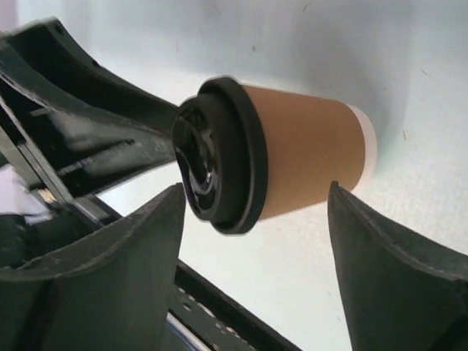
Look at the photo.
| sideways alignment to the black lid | 0.7in to the left. |
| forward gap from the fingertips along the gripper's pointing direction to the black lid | 1.4in. |
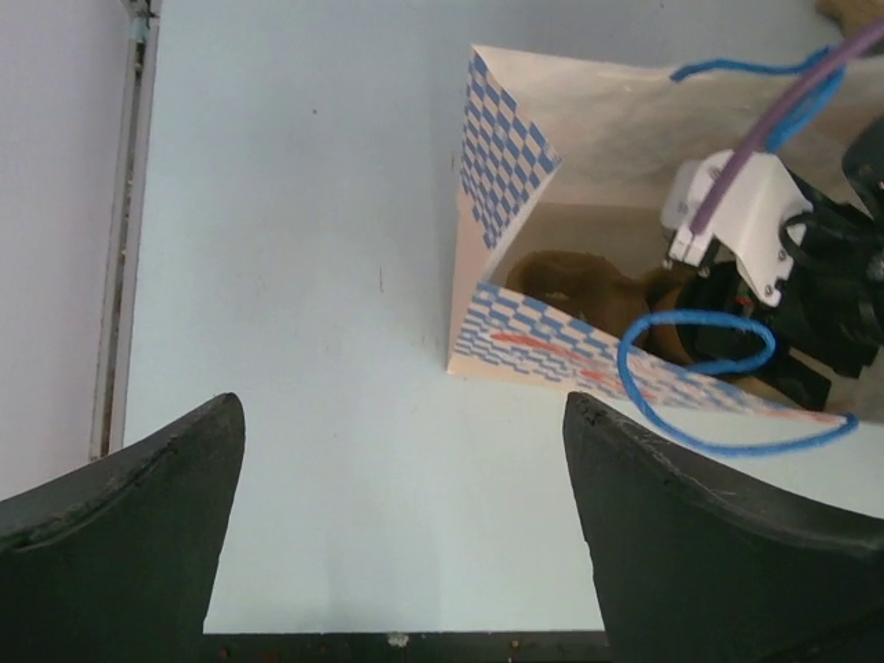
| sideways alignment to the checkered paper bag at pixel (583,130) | 4.6in to the right. |
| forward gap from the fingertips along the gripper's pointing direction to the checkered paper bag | 10.5in. |
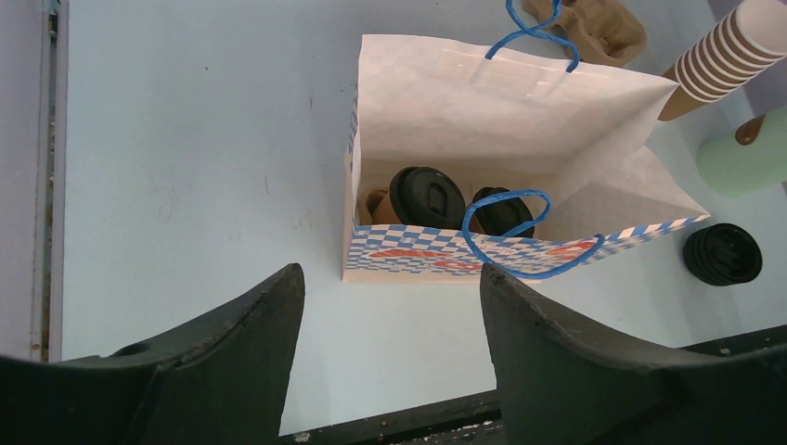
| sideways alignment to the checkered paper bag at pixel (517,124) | 5.3in to the right. |
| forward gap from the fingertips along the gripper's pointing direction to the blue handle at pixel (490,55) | 9.3in. |
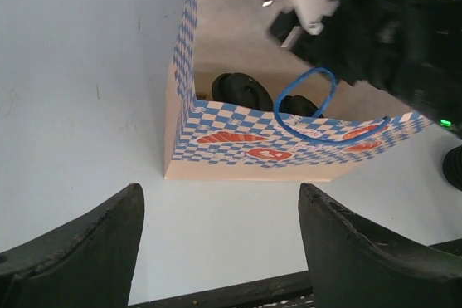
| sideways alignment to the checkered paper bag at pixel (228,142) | 0.3in to the right. |
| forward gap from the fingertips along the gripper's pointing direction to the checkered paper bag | 6.4in. |
